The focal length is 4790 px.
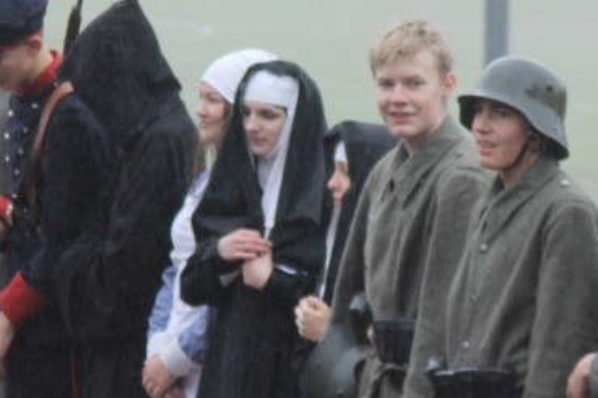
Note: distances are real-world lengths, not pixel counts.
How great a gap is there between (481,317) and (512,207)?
0.30 meters

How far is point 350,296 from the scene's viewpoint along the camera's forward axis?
44.2ft

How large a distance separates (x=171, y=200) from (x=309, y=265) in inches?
36.0

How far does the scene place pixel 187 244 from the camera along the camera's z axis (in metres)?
14.4

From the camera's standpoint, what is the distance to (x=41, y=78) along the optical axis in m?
15.1

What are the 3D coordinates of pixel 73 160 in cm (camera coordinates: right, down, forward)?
(-70, -12, 1484)

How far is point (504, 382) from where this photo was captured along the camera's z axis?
12.1 metres

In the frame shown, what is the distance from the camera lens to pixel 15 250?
15.0 m

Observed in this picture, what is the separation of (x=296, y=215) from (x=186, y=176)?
0.99 meters

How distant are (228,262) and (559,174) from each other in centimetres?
187

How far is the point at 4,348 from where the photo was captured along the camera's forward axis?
1481cm

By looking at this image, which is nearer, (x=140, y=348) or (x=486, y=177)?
(x=486, y=177)

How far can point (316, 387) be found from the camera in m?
13.3

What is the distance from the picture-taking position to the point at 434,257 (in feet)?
41.8

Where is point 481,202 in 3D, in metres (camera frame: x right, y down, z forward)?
(0.48, 0.01, 12.49)

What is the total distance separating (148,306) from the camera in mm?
15057

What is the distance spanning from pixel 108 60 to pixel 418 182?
2.24m

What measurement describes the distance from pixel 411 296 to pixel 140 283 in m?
2.01

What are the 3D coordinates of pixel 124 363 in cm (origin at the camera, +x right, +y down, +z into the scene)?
(-55, 52, 1515)
